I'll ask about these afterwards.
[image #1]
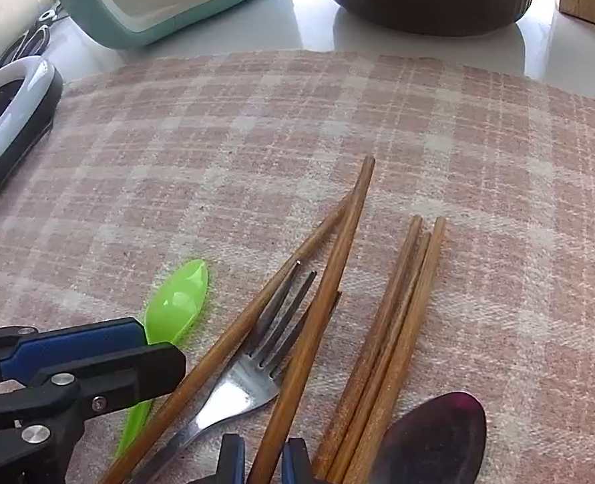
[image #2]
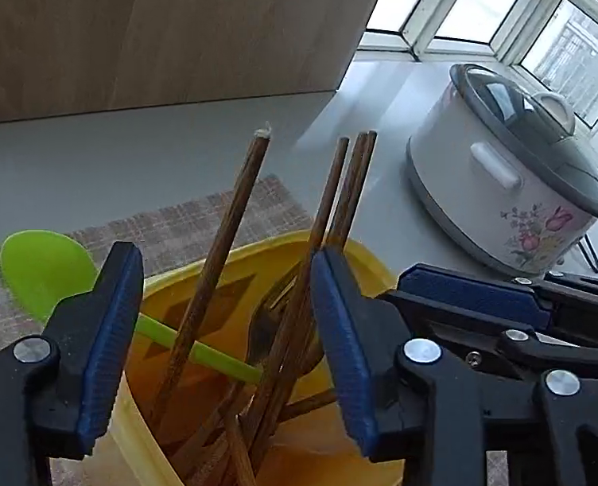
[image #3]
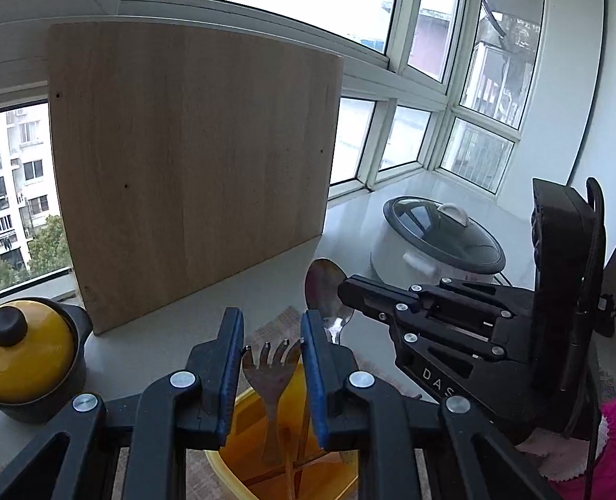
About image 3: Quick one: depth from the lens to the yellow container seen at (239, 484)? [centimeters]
17.1 cm
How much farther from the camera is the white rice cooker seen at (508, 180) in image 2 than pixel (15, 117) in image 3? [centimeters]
20.7 cm
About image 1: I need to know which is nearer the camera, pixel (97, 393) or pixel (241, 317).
pixel (97, 393)
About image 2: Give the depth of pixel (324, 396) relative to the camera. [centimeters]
23.2 cm
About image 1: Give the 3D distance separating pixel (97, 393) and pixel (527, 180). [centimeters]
18.5 cm
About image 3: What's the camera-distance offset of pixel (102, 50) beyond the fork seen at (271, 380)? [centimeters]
12.4 cm
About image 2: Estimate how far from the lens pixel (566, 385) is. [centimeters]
7.8 cm
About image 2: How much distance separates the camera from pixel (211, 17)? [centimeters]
43.2 cm
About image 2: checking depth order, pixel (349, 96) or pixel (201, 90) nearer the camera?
pixel (201, 90)
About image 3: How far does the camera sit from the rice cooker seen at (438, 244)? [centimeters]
53.6 cm
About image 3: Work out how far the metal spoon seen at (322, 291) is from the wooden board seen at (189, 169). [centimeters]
29.6 cm
